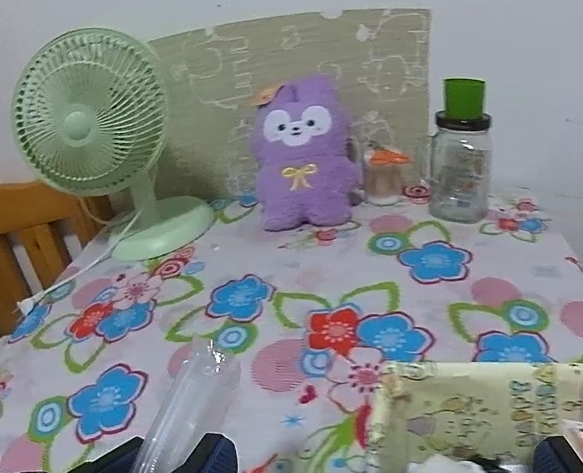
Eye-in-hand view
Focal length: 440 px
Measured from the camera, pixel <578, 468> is 3.0 in away.
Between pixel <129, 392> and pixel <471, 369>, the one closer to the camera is pixel <471, 369>.
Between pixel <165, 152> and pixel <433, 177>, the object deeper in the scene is pixel <165, 152>.
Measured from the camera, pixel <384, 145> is 26.7 in away.
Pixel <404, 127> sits 26.0 in from the camera.
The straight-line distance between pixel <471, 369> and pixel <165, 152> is 25.5 in.
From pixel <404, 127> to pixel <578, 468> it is 25.0 in.
